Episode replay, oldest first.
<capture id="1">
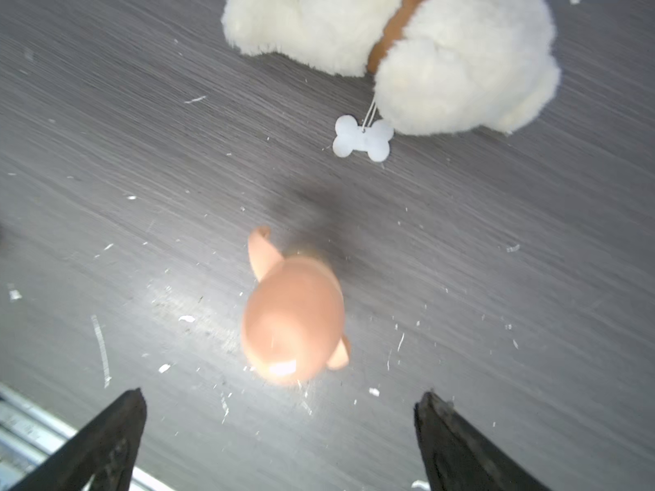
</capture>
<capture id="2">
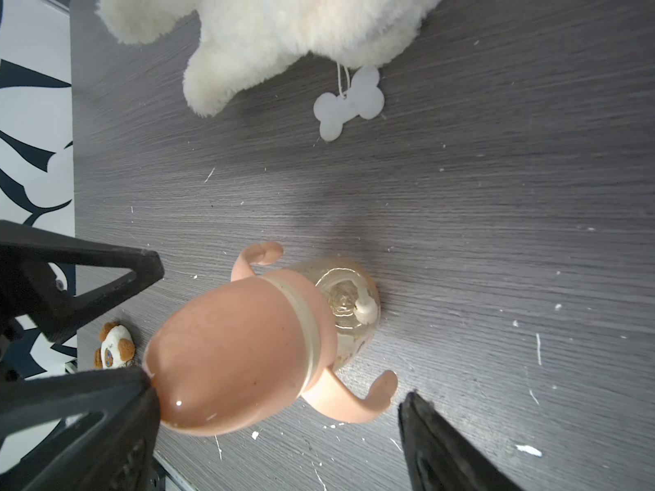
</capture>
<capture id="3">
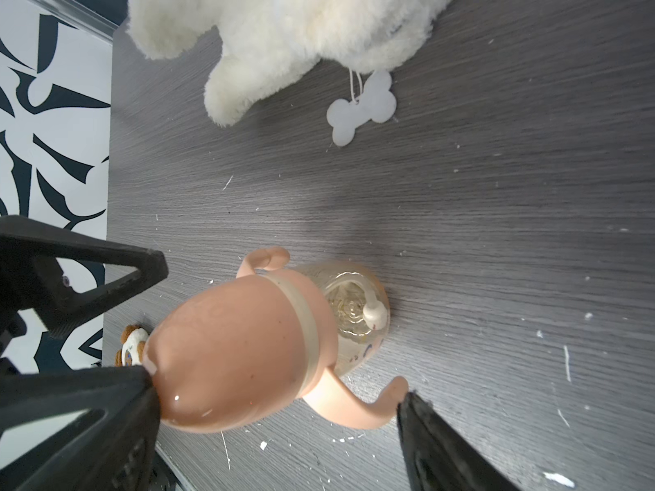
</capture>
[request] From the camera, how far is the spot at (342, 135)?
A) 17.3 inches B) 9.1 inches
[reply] B) 9.1 inches
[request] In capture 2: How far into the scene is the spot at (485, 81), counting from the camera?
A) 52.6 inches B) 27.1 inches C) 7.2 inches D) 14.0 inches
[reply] C) 7.2 inches
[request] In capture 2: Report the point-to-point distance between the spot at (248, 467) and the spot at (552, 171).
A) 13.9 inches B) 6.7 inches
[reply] A) 13.9 inches
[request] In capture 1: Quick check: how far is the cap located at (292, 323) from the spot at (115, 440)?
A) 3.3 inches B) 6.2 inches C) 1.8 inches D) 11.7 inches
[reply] A) 3.3 inches
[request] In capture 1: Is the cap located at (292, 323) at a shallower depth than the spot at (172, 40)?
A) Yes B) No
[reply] A) Yes
